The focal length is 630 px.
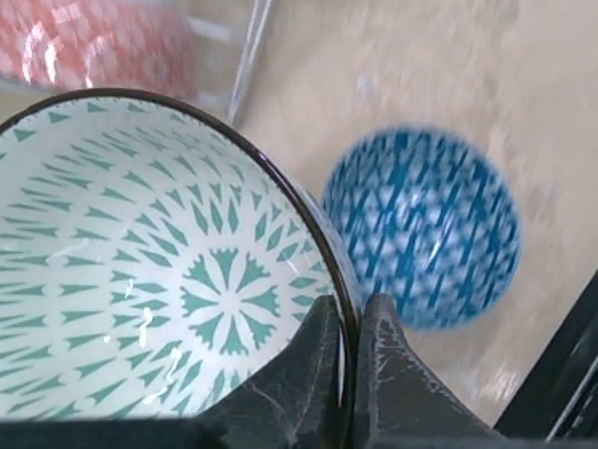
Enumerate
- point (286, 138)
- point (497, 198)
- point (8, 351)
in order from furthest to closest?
point (286, 138) → point (497, 198) → point (8, 351)

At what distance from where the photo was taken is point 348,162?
0.348 m

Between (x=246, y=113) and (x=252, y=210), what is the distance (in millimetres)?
240

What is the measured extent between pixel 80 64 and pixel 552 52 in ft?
1.140

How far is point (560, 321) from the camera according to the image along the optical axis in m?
0.394

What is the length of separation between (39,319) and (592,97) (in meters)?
0.420

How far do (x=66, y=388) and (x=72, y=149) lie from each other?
0.230ft

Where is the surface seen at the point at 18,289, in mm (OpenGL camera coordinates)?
(-77, -18, -187)

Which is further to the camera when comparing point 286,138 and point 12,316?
point 286,138

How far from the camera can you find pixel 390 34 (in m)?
0.442

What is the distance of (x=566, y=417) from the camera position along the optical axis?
1.232 feet

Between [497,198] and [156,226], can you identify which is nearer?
[156,226]

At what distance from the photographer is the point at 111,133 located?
0.159 metres

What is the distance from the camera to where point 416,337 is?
37.6 cm

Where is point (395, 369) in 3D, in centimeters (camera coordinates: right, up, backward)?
(1.5, -2.2, -9.6)

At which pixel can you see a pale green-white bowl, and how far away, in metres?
(111, 247), 0.193 metres

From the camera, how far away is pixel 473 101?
435 millimetres

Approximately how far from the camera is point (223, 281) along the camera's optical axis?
189 mm
